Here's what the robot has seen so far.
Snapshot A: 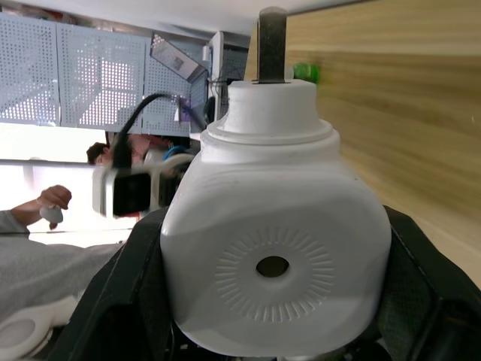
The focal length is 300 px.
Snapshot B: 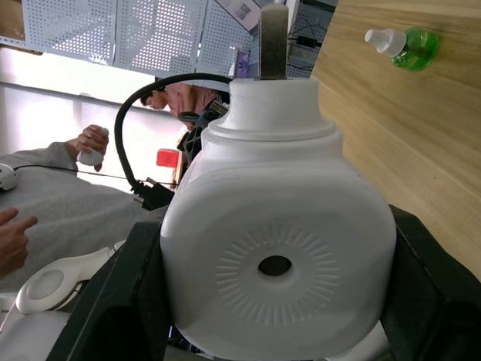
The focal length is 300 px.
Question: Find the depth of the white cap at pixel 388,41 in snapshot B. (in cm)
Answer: Approximately 33.1 cm

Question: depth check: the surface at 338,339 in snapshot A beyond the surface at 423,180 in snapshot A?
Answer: No

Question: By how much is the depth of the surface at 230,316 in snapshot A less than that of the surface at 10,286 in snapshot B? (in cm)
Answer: 56.9 cm

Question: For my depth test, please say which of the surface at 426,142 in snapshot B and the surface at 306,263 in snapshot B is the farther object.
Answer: The surface at 426,142 in snapshot B

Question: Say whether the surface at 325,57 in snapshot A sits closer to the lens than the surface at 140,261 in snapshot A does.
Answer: No

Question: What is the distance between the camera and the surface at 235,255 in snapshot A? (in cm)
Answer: Approximately 7.1 cm

